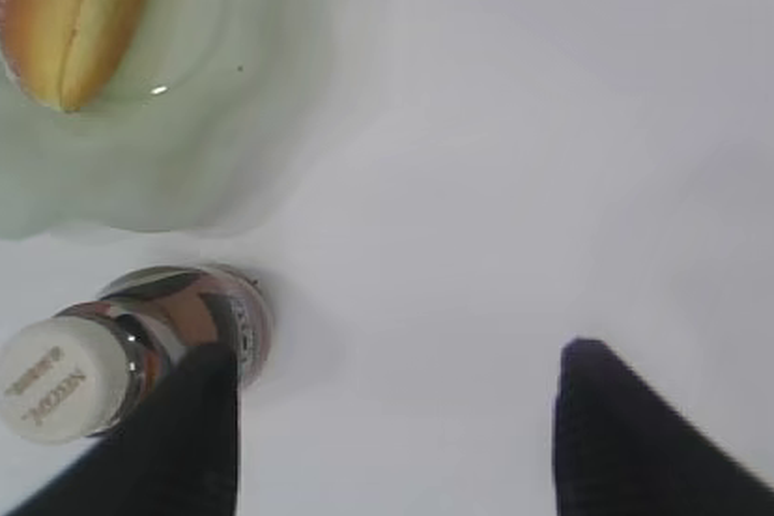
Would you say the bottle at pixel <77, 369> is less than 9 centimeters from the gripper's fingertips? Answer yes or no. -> no
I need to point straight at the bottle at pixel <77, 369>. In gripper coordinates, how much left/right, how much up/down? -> left 8.0 centimeters, down 6.0 centimeters
